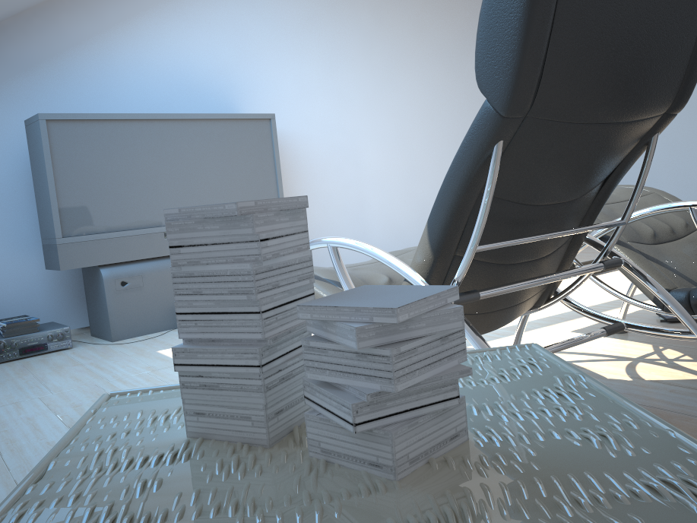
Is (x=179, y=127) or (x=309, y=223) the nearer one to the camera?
(x=179, y=127)

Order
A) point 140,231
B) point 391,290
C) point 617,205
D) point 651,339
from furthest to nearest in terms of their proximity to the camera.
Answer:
point 140,231
point 651,339
point 617,205
point 391,290

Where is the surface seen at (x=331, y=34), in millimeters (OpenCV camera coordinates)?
(-144, -1970, 5851)

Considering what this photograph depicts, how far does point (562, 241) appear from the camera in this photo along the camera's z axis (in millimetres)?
1990

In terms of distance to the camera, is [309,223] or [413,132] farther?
[413,132]

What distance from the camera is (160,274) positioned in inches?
178

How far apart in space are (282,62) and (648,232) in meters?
3.80

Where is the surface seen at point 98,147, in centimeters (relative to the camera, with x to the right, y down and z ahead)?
(-158, -72, 429)

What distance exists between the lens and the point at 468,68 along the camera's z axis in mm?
6781

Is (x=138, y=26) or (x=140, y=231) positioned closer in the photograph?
(x=140, y=231)

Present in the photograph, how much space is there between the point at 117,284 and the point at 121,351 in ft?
1.75

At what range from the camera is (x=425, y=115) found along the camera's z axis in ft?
21.2

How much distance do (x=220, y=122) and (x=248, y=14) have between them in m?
1.14

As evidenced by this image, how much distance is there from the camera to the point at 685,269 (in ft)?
8.00

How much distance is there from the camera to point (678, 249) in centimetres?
255

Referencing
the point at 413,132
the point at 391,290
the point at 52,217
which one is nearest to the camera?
the point at 391,290

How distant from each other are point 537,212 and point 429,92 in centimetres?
495

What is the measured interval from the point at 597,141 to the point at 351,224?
4.38 m

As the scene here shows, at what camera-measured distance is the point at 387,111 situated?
245 inches

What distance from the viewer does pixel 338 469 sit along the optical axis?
0.72 meters

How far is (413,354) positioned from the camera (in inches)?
26.9

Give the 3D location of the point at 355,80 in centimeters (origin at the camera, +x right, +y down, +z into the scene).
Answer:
(6, -162, 600)

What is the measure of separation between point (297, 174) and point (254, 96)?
0.73m
